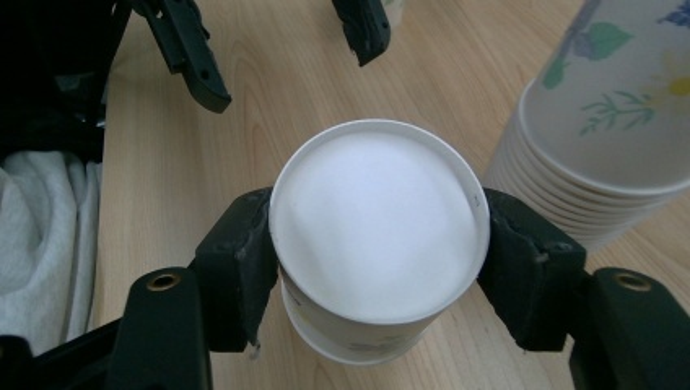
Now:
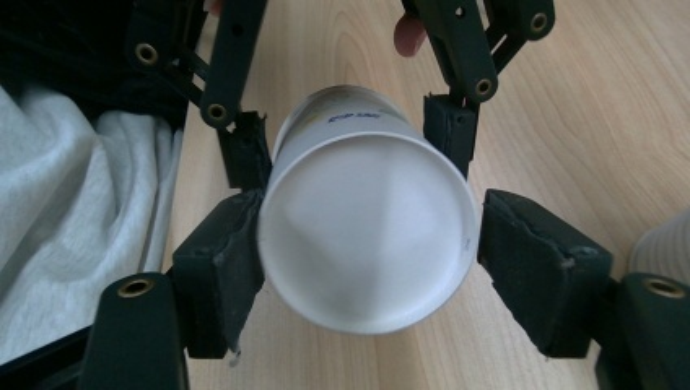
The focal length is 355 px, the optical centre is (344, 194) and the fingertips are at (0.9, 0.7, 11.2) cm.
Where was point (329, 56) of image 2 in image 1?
[229, 79]
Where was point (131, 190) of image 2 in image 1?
[51, 215]
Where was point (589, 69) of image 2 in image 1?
[437, 69]
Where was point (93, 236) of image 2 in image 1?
[20, 259]
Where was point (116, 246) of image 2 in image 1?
[45, 259]
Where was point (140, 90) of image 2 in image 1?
[44, 128]
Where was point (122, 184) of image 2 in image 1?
[41, 214]
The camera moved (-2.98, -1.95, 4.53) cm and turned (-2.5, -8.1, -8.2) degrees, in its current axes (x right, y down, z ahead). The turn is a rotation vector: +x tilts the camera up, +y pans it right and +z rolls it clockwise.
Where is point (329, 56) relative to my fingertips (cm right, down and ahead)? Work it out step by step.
Match in image 1: (229, 79)
Lens distortion: small
Without the rotation = (229, 79) rotated by (2.5, 8.1, 8.2) degrees = (299, 54)
Parallax in x = 299 - 329 = -30 px
Pixels from centre = 299 - 344 = -45 px
Depth = (focal length · move right - pixels from centre · move ahead) / parallax = (355 · (-2.98) - (-45) · 4.53) / (-30) = (-1057.9 - (-203.85)) / (-30) = -854.05 / (-30) = 28.5 cm
Right of the camera = (x - centre x) · depth / focal length = (329 - 344) · 28.5 / 355 = -1.2 cm
Down from the camera = (y - centre y) · depth / focal length = (56 - 194) · 28.5 / 355 = -11.1 cm
Offset = (right, down, depth) - fingertips = (-1.2, -11.1, 28.5) - (0.9, 0.7, 11.2) = (-2.1, -11.8, 17.3) cm
If I closed now, would that point be between the fingertips? no
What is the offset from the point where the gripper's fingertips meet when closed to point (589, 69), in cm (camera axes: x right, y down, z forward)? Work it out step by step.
Match in image 1: (437, 69)
Lens distortion: small
Without the rotation = (437, 69) rotated by (2.5, 8.1, 8.2) degrees = (515, 64)
Parallax in x = 515 - 589 = -74 px
Pixels from centre = 515 - 344 = 171 px
Depth = (focal length · move right - pixels from centre · move ahead) / parallax = (355 · (-2.98) - 171 · 4.53) / (-74) = (-1057.9 - 774.63) / (-74) = -1832.53 / (-74) = 24.8 cm
Right of the camera ≈ 17.3 cm
Down from the camera ≈ -8.9 cm
Offset = (right, down, depth) - fingertips = (17.3, -8.9, 24.8) - (0.9, 0.7, 11.2) = (16.4, -9.6, 13.6) cm
If I closed now, would that point be between the fingertips? no
